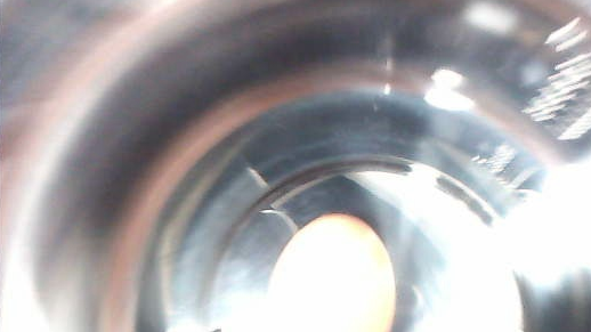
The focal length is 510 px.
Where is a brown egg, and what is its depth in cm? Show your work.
Position in the image: (332, 278)
Edges: (270, 303), (394, 303)
Apparent size = 394 - 270 = 124 px
Real size ≈ 3.9 cm
Distance from the camera = focal length · real size / apparent size = 510 · 3.9 / 124 = 16.0 cm
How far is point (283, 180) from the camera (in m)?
0.221
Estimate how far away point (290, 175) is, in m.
0.221
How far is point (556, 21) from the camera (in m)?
0.142
